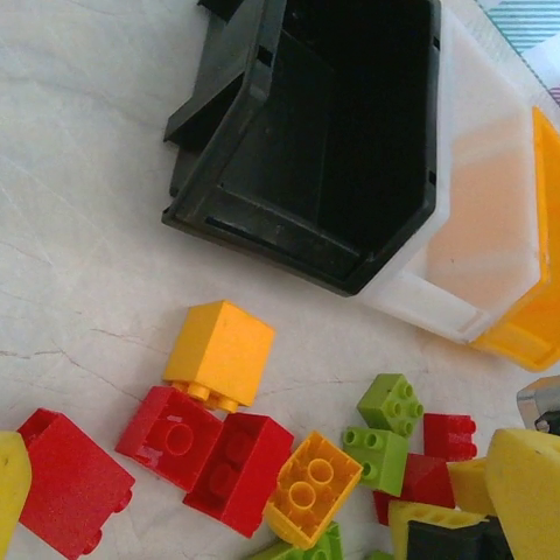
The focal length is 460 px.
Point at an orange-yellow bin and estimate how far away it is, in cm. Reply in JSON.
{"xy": [558, 314], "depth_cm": 38.4}
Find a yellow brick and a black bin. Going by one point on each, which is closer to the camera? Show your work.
Yellow brick: pixel (221, 350), depth ≈ 19.8 cm
Black bin: pixel (303, 131), depth ≈ 29.4 cm
Compare the depths: 19.8 < 29.4
Answer: yellow brick
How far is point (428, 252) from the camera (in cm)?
36.1
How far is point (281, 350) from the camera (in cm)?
25.9
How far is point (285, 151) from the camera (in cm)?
28.2
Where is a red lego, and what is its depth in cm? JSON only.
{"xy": [81, 487], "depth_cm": 15.6}
